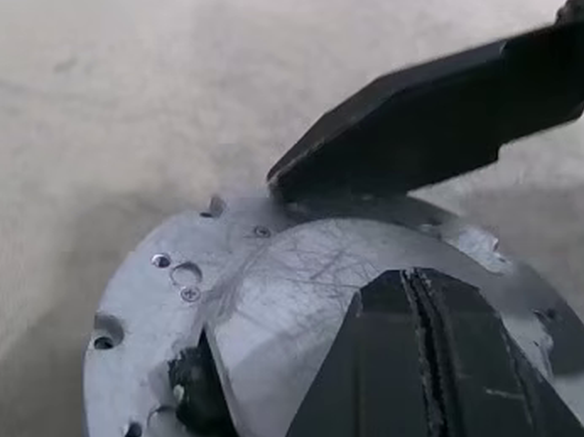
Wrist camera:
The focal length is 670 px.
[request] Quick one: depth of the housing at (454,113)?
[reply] 13.5 cm
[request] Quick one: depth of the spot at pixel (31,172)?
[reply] 15.8 cm
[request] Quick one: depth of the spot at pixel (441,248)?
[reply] 12.1 cm
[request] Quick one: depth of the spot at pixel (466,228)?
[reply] 13.1 cm
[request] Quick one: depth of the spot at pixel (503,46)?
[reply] 13.3 cm
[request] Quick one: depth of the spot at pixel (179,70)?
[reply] 19.4 cm
